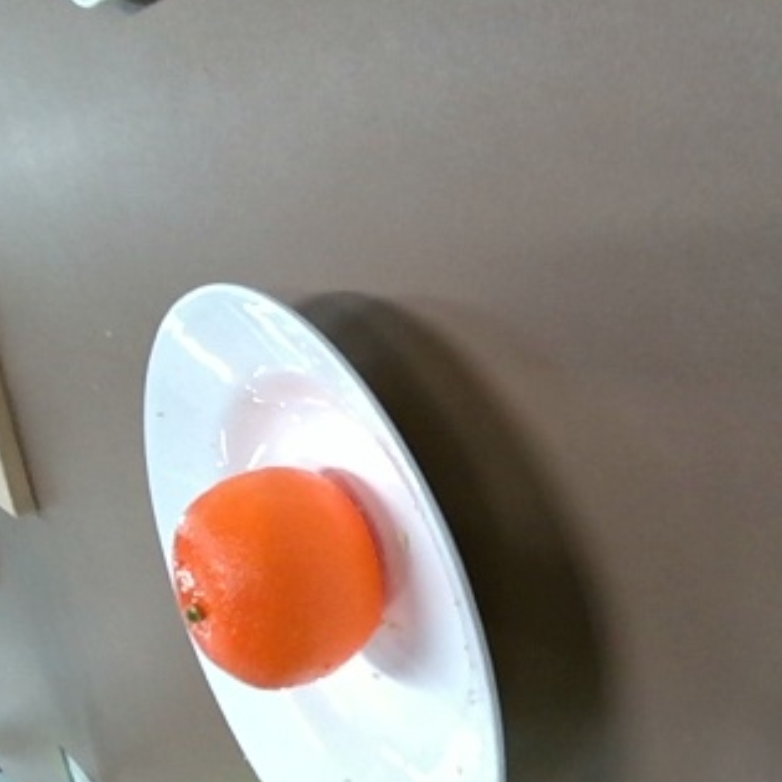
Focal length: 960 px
Which one is more distant from the lens: the orange seen at x=279, y=582 or the white plate seen at x=378, y=755?
Answer:
white plate
How wide is the orange seen at x=279, y=582 where the fingers would close on it? Measure in inches. Just the number.
Answer:
2.6
For the log: distance between the orange seen at x=279, y=582 and the white plate seen at x=378, y=755? Measure in inches. Just the number.
Answer:
3.8
